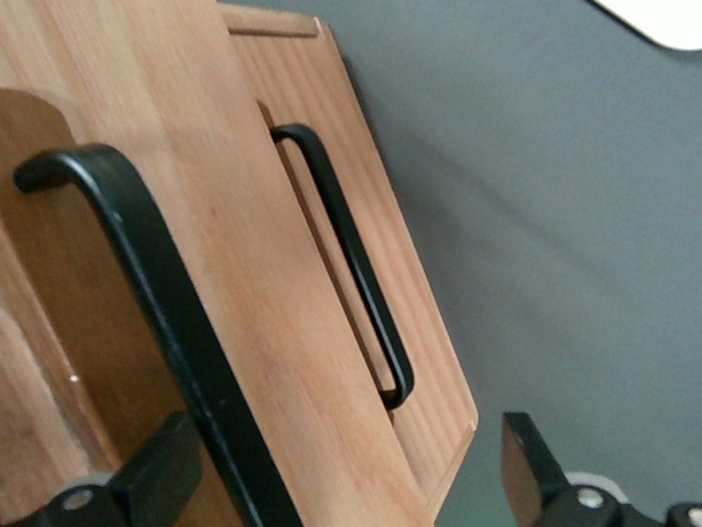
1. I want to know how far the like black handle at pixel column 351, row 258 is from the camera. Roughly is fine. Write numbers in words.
twenty-six centimetres
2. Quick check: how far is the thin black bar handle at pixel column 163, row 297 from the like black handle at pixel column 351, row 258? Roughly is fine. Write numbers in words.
fourteen centimetres
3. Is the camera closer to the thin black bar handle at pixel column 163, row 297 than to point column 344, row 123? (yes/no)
yes
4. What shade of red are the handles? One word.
Black
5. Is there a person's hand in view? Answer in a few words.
No, none is visible.
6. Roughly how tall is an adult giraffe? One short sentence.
An adult giraffe is roughly 4 to 6 metres tall.
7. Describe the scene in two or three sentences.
Light wooden fronts, likely drawers or cabinet doors, appear tilted in the view, with curved black handles attached. Dark gripper fingers reach in from the bottom edge. Behind is a plain grey-blue surface, with a bright white shape in the top right corner.
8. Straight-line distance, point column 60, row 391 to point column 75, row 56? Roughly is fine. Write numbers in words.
ten centimetres
